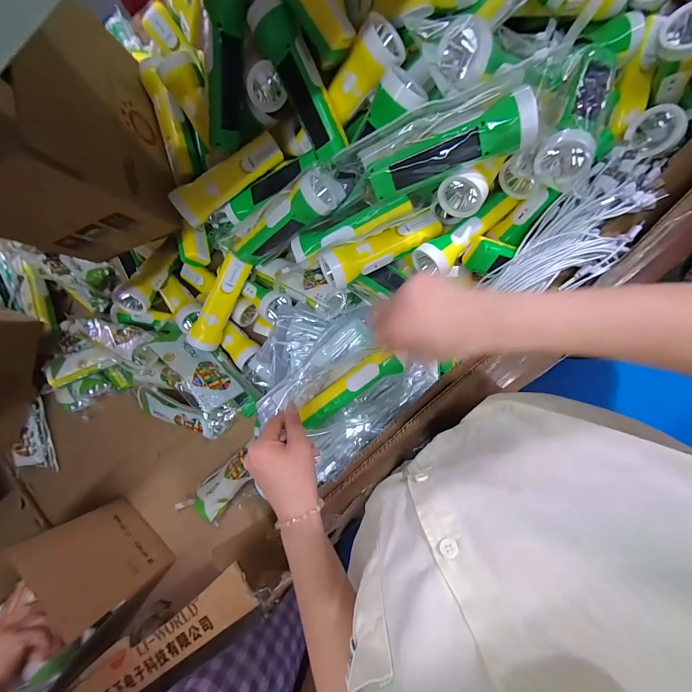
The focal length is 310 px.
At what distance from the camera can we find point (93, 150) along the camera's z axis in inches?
13.95

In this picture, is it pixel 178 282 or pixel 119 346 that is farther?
pixel 178 282

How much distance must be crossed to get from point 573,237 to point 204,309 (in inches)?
20.59

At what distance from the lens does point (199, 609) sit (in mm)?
396

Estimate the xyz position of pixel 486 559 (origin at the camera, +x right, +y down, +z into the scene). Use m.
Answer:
(0.083, 0.126, 0.185)

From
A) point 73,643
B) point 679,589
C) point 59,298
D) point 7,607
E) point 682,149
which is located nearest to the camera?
point 679,589

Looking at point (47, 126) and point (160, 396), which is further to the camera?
point (160, 396)

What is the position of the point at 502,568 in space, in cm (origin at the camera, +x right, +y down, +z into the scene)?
(8.9, 12.6, 17.6)

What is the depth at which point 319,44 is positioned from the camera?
1.085 feet

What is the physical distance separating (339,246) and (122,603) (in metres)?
0.665

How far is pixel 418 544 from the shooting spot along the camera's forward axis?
8.74 inches

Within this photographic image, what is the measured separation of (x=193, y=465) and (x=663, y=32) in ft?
2.978

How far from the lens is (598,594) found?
0.144m

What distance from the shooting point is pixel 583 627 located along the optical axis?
14.1 centimetres

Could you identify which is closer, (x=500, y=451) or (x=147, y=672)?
(x=500, y=451)

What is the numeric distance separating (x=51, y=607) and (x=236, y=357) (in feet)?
1.405

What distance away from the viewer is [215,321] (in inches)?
20.09

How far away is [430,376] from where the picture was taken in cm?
46.8

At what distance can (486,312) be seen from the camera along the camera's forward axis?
26.2 centimetres

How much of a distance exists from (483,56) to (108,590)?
34.62 inches

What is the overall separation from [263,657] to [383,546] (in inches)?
18.03

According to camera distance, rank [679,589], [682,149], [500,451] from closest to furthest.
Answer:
1. [679,589]
2. [500,451]
3. [682,149]

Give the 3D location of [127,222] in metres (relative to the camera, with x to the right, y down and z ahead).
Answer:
(-0.296, -0.167, 0.421)
